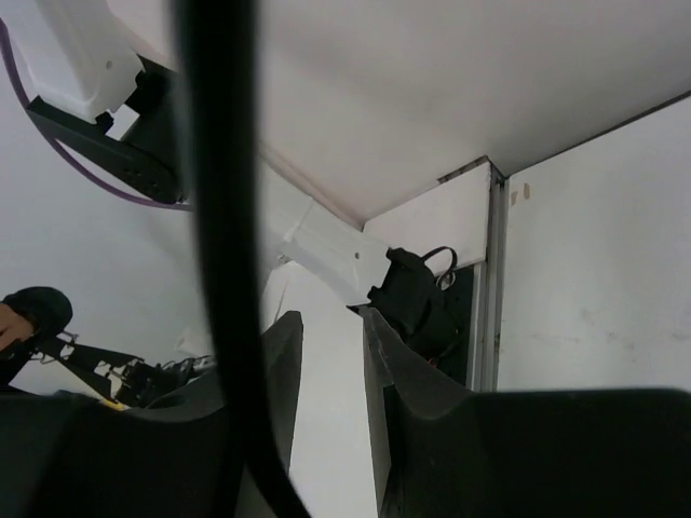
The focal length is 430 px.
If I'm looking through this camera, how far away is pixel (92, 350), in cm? 97.0 cm
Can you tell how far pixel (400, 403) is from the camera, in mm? 68 mm
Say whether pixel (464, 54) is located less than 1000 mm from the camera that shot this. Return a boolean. true
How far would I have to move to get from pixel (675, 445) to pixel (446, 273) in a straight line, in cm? 55.5 cm
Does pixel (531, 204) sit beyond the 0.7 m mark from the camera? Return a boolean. false
